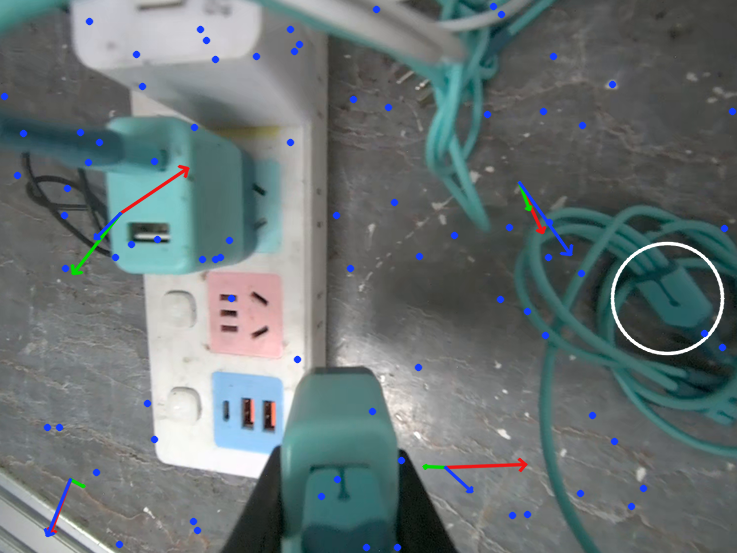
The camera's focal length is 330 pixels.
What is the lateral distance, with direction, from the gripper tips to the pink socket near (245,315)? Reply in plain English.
It comes to 4.0 centimeters left.
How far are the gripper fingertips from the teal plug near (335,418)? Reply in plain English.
2.9 centimeters, roughly.
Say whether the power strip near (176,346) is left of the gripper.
Yes.
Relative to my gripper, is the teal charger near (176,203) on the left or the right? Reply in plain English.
Pretty sure it's left.
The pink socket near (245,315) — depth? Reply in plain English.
Looks like 14.2 centimeters.
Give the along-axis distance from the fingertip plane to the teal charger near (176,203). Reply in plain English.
Close to 2.7 centimeters.
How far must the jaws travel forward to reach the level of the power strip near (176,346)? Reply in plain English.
Roughly 5.9 centimeters.
